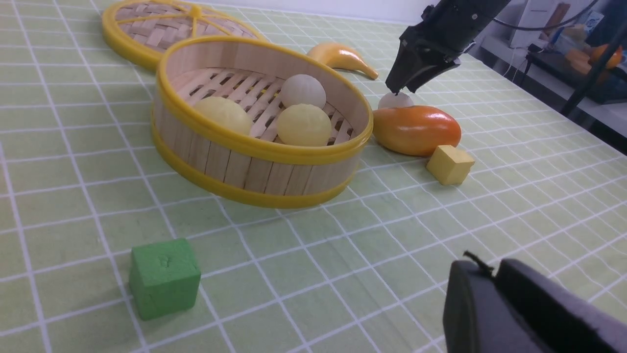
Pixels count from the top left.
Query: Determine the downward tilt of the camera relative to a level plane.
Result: 35 degrees
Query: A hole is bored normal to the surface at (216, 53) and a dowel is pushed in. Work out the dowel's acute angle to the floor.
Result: 2 degrees
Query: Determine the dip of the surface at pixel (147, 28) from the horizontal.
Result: 15 degrees
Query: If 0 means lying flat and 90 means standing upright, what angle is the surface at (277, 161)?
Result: 87 degrees
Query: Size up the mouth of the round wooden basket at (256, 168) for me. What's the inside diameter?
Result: 213mm
